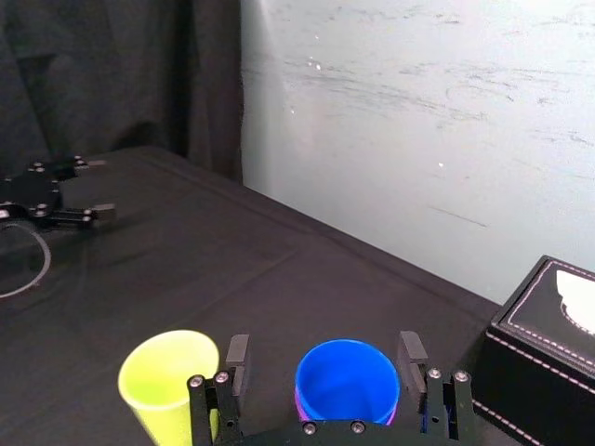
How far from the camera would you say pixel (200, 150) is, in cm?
97.2 cm.
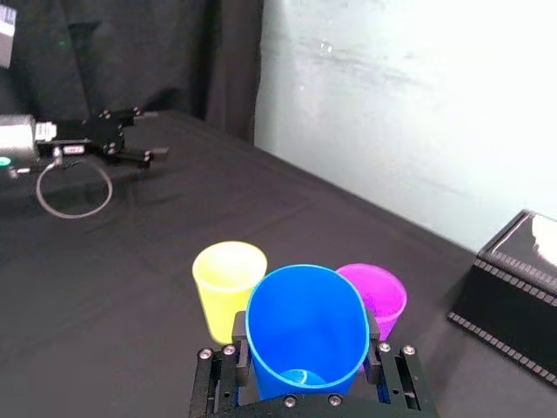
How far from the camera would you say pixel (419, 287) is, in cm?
40.9 cm.
